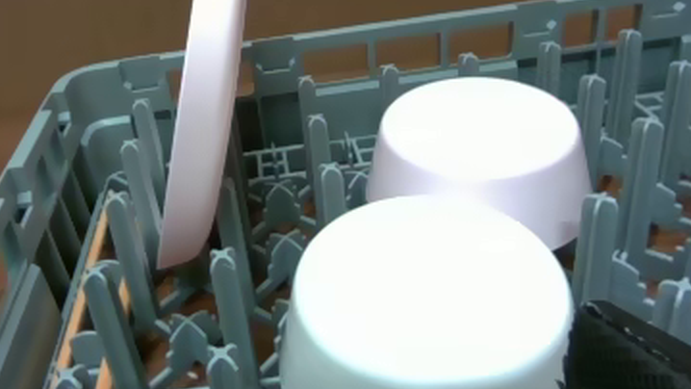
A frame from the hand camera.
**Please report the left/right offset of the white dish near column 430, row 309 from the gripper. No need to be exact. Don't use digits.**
Right five centimetres.

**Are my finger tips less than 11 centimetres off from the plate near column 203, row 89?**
No.

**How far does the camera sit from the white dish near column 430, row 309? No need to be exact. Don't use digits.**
Twenty-one centimetres.

